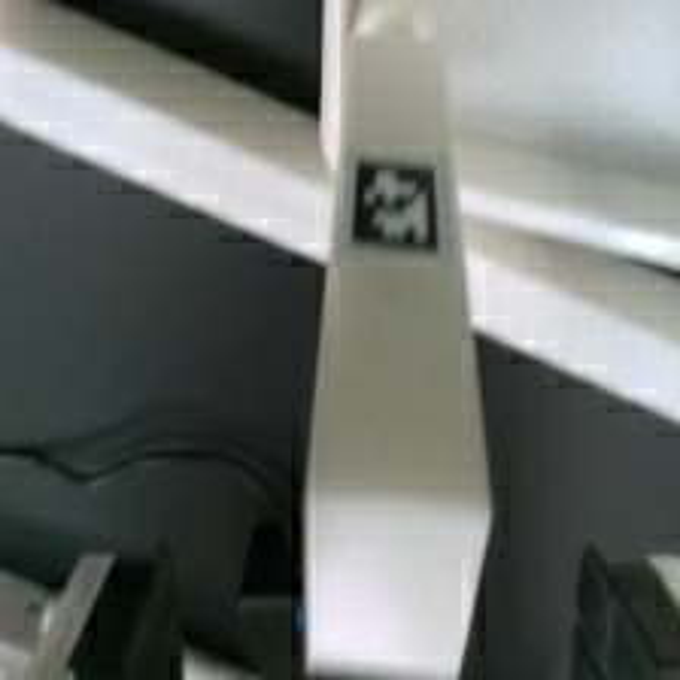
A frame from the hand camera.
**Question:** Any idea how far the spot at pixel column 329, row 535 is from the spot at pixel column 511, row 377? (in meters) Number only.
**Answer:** 0.200

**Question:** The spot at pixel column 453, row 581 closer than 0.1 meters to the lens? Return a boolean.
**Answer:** True

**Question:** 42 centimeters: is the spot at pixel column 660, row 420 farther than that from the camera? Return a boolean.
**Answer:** False

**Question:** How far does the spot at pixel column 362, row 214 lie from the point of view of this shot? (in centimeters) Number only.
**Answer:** 10.5

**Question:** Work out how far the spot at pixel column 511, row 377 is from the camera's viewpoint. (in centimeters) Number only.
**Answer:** 25.2

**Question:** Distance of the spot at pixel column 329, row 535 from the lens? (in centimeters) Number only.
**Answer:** 7.4

